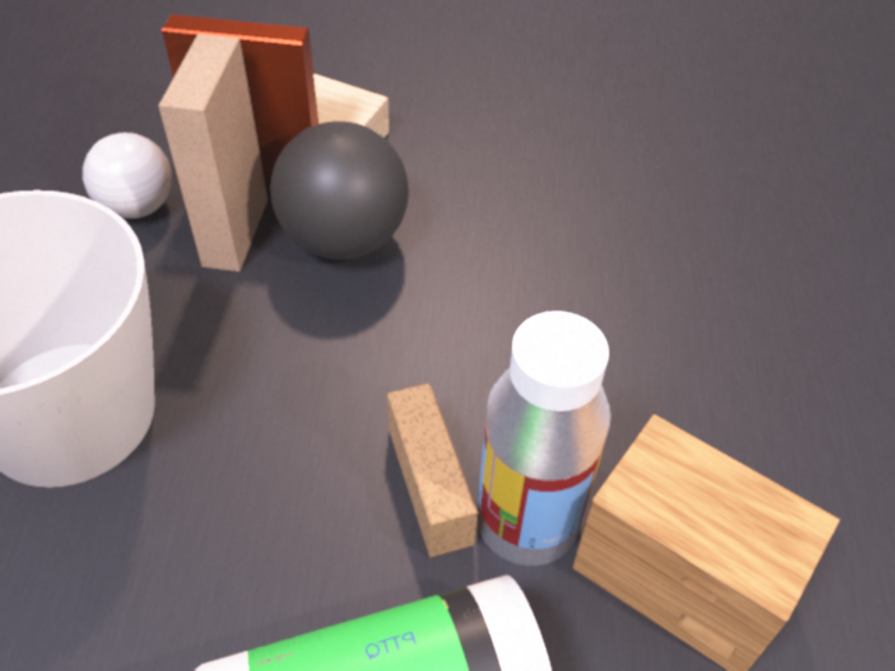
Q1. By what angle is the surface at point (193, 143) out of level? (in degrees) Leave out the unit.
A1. 90

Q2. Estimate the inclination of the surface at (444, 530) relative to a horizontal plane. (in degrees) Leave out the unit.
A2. 90

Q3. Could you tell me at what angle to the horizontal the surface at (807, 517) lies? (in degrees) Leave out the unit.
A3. 0

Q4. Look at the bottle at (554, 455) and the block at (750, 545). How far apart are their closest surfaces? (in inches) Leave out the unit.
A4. 0.2

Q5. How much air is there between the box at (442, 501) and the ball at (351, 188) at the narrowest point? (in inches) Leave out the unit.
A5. 3.4

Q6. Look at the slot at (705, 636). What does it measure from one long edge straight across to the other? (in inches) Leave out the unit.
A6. 0.5

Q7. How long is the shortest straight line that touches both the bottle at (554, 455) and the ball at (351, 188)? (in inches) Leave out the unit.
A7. 4.9

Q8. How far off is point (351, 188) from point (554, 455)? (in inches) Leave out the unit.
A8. 6.9

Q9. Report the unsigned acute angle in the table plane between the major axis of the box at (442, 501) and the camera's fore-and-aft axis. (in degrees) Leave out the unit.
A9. 19

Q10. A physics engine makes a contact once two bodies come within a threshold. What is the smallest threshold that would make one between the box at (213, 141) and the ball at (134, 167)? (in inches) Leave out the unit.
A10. 1.0

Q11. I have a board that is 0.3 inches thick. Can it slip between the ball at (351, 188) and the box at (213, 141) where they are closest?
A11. yes

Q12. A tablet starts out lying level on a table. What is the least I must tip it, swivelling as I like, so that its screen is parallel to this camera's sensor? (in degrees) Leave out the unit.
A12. 39

